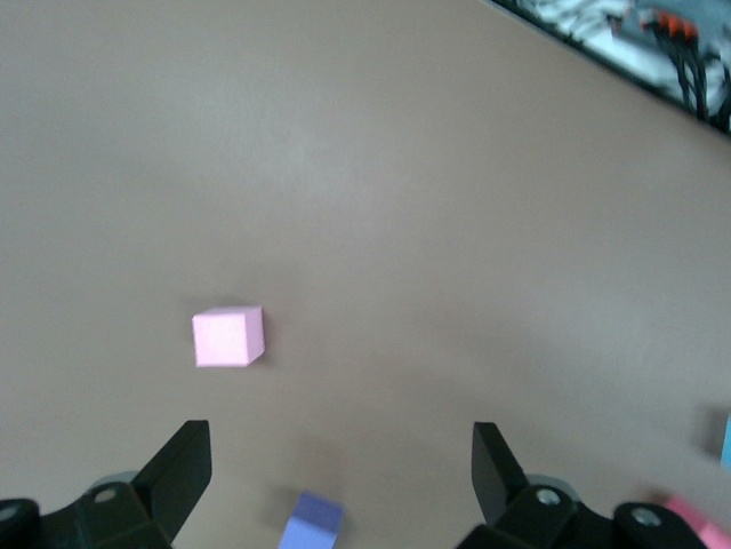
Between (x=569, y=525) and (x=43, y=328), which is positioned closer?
(x=569, y=525)

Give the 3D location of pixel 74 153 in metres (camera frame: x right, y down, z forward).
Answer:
(-0.380, -0.162, 0.567)

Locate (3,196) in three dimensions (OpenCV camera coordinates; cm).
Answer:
(-48.1, -11.0, 57.9)

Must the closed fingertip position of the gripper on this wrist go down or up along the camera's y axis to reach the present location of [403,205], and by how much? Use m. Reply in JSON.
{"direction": "up", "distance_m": 0.152}

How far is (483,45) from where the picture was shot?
517 millimetres

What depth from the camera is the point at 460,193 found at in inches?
20.99

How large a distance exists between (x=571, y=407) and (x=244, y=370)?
415mm

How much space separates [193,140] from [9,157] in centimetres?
25.0

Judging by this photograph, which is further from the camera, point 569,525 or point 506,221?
point 506,221

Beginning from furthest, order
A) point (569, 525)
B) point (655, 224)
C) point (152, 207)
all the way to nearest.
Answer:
point (152, 207)
point (655, 224)
point (569, 525)

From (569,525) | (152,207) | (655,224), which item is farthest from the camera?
(152,207)

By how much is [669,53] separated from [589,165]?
0.145m

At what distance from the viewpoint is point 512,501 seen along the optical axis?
11.0 cm

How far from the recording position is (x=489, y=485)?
0.419 ft

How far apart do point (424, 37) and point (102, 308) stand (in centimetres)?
53.4

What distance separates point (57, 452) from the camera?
0.605 metres

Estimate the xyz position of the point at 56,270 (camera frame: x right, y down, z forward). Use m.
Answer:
(-0.415, -0.012, 0.582)

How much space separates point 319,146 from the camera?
54.2 cm

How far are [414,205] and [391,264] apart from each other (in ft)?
0.254

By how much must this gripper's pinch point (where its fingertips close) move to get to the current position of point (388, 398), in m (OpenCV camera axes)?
(0.035, 0.089, 0.398)

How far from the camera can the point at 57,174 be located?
571 millimetres

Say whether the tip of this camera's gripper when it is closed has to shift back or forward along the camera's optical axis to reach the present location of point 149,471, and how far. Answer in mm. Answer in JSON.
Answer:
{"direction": "back", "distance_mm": 48}

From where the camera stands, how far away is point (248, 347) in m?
0.514

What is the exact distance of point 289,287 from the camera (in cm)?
56.0

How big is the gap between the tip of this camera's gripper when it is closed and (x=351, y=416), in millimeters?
420

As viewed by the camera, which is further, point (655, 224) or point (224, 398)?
point (224, 398)

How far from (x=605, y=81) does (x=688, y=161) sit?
5.26 inches
